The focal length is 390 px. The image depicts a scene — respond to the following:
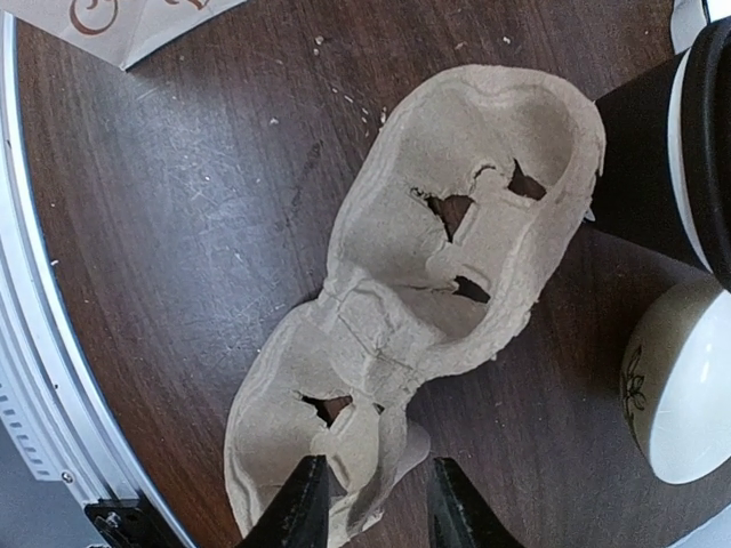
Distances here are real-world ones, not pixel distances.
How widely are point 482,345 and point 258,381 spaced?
0.115 metres

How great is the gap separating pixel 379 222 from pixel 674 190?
0.355 feet

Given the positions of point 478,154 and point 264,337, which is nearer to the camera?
point 478,154

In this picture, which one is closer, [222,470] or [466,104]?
[466,104]

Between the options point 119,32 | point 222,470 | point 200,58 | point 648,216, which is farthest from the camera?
point 222,470

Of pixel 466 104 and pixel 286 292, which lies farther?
pixel 286 292

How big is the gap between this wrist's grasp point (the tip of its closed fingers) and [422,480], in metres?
0.132

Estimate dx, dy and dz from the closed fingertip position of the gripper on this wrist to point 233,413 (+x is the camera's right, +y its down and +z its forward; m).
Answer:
(-0.069, 0.015, 0.081)

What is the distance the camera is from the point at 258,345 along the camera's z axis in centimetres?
18.4

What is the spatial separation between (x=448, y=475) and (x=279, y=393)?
0.349 ft

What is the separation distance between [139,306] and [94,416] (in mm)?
93

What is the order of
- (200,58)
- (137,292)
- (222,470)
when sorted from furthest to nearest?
(222,470), (137,292), (200,58)

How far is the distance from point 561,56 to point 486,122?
0.085 m

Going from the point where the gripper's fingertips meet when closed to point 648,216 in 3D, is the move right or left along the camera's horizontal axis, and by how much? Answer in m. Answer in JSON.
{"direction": "right", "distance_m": 0.087}

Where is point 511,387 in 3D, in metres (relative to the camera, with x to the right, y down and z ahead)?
(0.075, 0.062, 0.192)

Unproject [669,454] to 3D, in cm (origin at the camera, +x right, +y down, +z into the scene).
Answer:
(14.5, 8.9, 13.5)

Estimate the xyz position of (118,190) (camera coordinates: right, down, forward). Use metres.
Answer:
(-0.130, -0.042, 0.167)

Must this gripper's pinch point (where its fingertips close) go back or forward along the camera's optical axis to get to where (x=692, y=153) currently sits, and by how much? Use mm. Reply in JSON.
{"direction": "back", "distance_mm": 22}

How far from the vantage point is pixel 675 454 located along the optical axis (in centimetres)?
13.5

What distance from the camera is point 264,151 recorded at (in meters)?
0.167

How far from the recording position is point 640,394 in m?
0.143

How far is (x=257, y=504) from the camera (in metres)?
0.157

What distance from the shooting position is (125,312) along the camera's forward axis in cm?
17.9

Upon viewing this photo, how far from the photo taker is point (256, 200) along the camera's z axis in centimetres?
17.1

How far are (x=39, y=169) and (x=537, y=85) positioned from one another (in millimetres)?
250

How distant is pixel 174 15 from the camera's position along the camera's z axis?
136 mm

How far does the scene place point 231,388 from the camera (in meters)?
0.188
